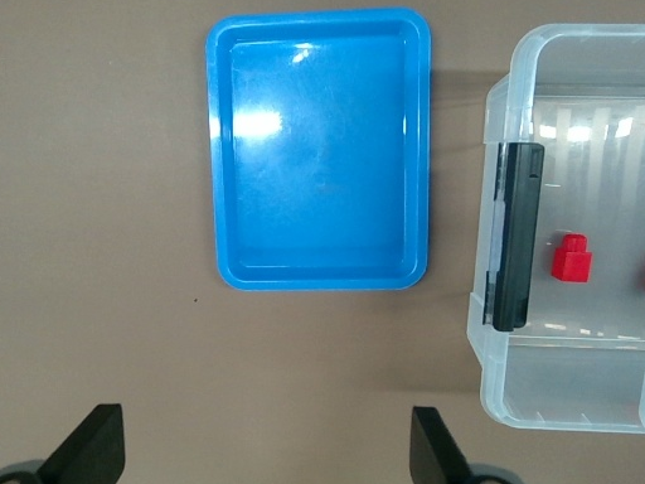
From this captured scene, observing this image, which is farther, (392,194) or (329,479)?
(329,479)

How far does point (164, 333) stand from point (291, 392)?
0.640ft

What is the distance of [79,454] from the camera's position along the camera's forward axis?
11.7cm

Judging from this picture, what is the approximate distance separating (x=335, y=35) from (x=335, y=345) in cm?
39.6

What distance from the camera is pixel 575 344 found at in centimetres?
65.8

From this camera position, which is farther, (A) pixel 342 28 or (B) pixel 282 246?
(B) pixel 282 246

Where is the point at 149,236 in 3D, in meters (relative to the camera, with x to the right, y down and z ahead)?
(-0.232, -0.007, 0.642)

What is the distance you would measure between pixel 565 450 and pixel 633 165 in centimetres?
39.1

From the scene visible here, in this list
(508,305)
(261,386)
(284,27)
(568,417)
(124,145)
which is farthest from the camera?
(261,386)

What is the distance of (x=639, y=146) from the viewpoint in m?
0.62

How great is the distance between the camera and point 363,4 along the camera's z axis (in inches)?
23.34

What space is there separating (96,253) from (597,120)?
0.66m

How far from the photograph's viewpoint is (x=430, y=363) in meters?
0.67

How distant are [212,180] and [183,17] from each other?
203 millimetres

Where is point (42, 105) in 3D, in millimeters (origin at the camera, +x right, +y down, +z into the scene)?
(-364, -178, 615)

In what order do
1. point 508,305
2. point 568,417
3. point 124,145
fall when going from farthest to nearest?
point 124,145, point 568,417, point 508,305

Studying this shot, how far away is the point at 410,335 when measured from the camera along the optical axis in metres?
0.66

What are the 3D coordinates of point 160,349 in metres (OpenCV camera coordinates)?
(-0.227, 0.151, 0.668)

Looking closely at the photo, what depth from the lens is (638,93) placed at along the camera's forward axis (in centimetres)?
60.4

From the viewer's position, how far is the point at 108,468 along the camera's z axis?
13.7 centimetres

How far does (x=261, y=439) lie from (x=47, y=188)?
455 millimetres

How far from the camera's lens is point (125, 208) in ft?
2.09

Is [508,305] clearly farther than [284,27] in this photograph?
No
